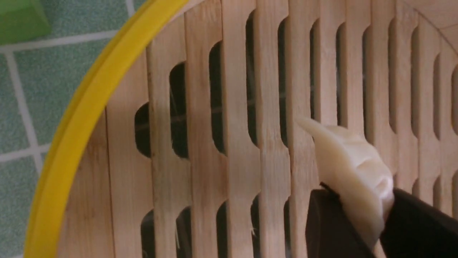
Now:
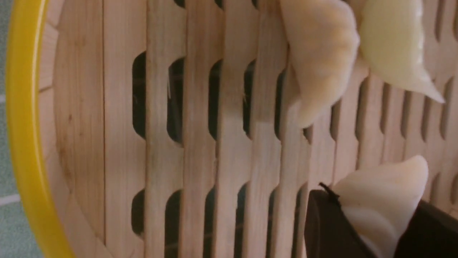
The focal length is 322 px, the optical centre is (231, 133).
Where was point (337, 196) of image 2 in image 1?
on the gripper
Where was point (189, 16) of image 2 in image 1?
[190, 163]
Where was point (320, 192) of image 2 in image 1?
on the gripper
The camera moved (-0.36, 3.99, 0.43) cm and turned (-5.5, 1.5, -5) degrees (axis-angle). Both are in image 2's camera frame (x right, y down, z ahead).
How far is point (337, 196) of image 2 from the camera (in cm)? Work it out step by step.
Match in image 1: it moves with the camera, so can't triangulate
Depth ≈ 10.4 cm
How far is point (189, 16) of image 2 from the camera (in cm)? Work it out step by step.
Match in image 1: (190, 163)
Lens distortion: small
Corrected for the turn = (190, 163) rotated by (5.5, -1.5, 5) degrees = (180, 128)
Shift in y = 128 − 16 = 112 px
Pixels from centre = 128 − 133 = -5 px
Depth = (focal length × move down − pixels from centre × move ahead) ÷ shift = (322 × 3.99 − (-5) × 0.43) ÷ 112 = (1284.78 − (-2.15)) ÷ 112 = 1286.93 ÷ 112 = 11.5 cm
